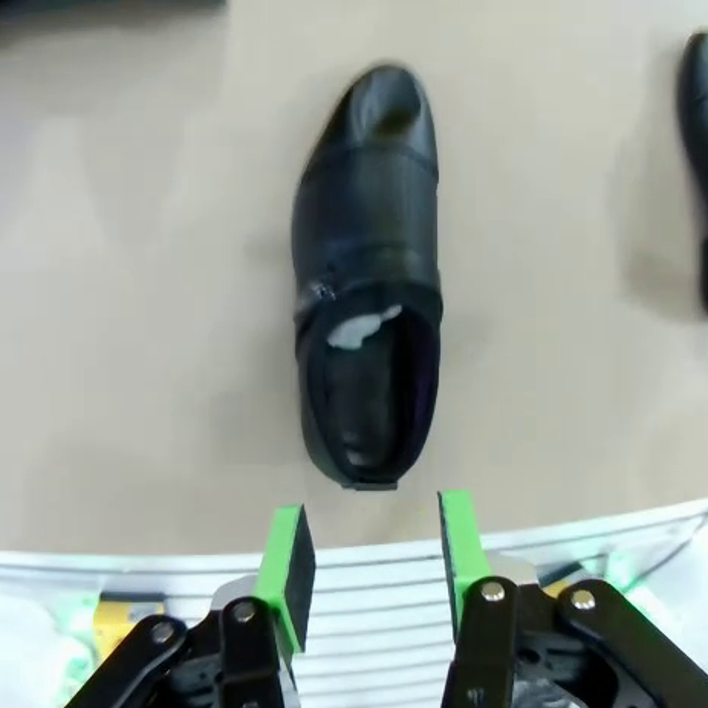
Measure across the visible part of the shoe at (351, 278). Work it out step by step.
True size ≈ 8.1 cm
Endpoints: (298, 280), (438, 275)
Size in the image = √((438 - 298)² + (280 - 275)²) = 140 px
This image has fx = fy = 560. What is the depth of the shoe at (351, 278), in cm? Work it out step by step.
Depth = focal length · true size / size in the image = 560 · 8.1 / 140 = 32.4 cm
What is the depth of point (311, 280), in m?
0.311
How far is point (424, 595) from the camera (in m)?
0.582
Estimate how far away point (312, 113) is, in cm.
34.7
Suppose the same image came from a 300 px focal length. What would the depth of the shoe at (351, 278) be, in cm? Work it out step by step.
Depth = focal length · true size / size in the image = 300 · 8.1 / 140 = 17.4 cm
